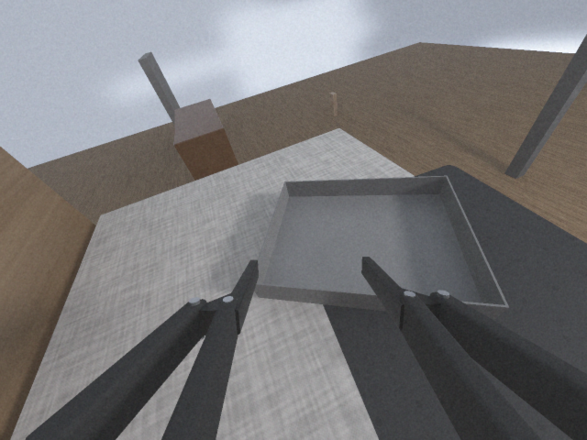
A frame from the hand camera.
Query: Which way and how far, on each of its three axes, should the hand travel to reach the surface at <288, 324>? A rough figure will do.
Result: 2 cm to the left; 12 cm down; 10 cm forward
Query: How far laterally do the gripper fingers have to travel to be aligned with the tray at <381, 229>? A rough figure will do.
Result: 13 cm to the right
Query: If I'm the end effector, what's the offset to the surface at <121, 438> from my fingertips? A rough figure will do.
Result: 19 cm to the left; 21 cm down; 3 cm forward
